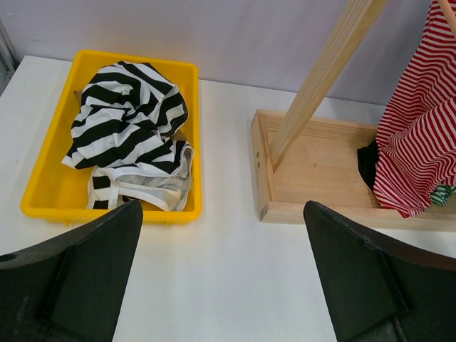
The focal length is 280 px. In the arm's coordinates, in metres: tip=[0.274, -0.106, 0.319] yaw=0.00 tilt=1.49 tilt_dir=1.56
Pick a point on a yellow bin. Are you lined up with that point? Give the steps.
Yellow bin: at (55, 192)
Where the gripper would land if lowered straight down: (181, 309)
Gap right in the image ≈ -0.218 m
Gap up in the image ≈ 0.158 m
Image right, in the arm's axes = (cos(yaw), sin(yaw)) = (cos(0.00), sin(0.00)) = (1.000, 0.000)
Image up, in the arm's axes = (-sin(yaw), cos(yaw)) = (0.000, 1.000)
Move = gap right * image right + gap up * image up = -0.218 * (1.000, 0.000) + 0.158 * (0.000, 1.000) = (-0.218, 0.158) m
Target = tip + move = (0.274, -0.106) + (-0.218, 0.158) = (0.056, 0.052) m
Length of the move = sqrt((-0.218)^2 + 0.158^2) = 0.269 m
Lined up (within 0.02 m)? 0.269 >= 0.02, so no
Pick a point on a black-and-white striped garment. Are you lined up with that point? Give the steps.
Black-and-white striped garment: at (133, 110)
Where the gripper would land if lowered straight down: (181, 309)
Gap right in the image ≈ -0.112 m
Gap up in the image ≈ 0.261 m
Image right, in the arm's axes = (cos(yaw), sin(yaw)) = (cos(0.00), sin(0.00)) = (1.000, 0.000)
Image up, in the arm's axes = (-sin(yaw), cos(yaw)) = (0.000, 1.000)
Move = gap right * image right + gap up * image up = -0.112 * (1.000, 0.000) + 0.261 * (0.000, 1.000) = (-0.112, 0.261) m
Target = tip + move = (0.274, -0.106) + (-0.112, 0.261) = (0.162, 0.155) m
Length of the move = sqrt((-0.112)^2 + 0.261^2) = 0.284 m
Lined up (within 0.02 m)? 0.284 >= 0.02, so no
